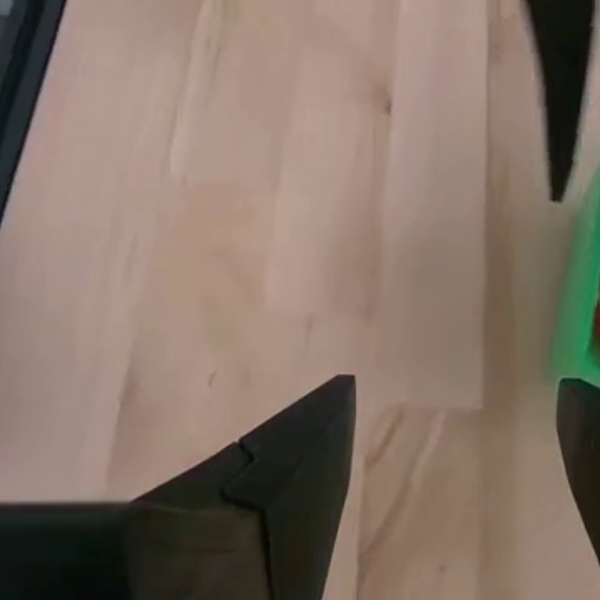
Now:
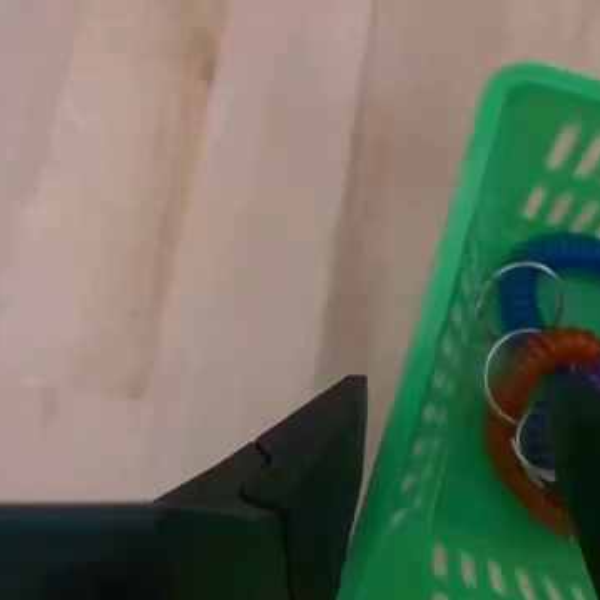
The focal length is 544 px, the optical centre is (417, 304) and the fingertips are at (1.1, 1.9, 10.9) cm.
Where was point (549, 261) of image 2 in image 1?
out of view
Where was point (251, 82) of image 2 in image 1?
[417, 116]
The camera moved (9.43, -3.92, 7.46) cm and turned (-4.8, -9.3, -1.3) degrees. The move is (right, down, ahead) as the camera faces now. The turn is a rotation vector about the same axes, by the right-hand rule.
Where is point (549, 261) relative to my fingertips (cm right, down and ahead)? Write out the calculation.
Same point in image 1: out of view, so can't triangulate
Estimated depth ≈ 14.4 cm
Right of the camera = (x − centre x) × depth ÷ focal length = (549 − 417) × 14.4 ÷ 544 = 3.5 cm
Down from the camera = (y − centre y) × depth ÷ focal length = (261 − 304) × 14.4 ÷ 544 = -1.1 cm
From the fingertips = (right, down, depth) − fingertips = (3.5, -1.1, 14.4) − (1.1, 1.9, 10.9) = (2.4, -3.0, 3.5) cm
Between the fingers? no
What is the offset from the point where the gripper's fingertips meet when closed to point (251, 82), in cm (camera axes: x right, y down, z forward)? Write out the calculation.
Same point in image 1: (417, 116)
Lens distortion: small
With the camera's turn undone = (417, 116) rotated by (4.8, 9.3, 1.3) degrees = (513, 61)
Parallax in x = 513 − 251 = 262 px
Pixels from centre = 513 − 417 = 96 px
Depth = (focal length × move right − pixels from centre × move ahead) ÷ parallax = (544 × 9.43 − 96 × 7.46) ÷ 262 = (5129.92 − 716.16) ÷ 262 = 4413.76 ÷ 262 = 16.8 cm
Right of the camera = (x − centre x) × depth ÷ focal length = (251 − 417) × 16.8 ÷ 544 = -5.1 cm
Down from the camera = (y − centre y) × depth ÷ focal length = (82 − 304) × 16.8 ÷ 544 = -6.9 cm
From the fingertips = (right, down, depth) − fingertips = (-5.1, -6.9, 16.8) − (1.1, 1.9, 10.9) = (-6.2, -8.8, 5.9) cm
Between the fingers? no
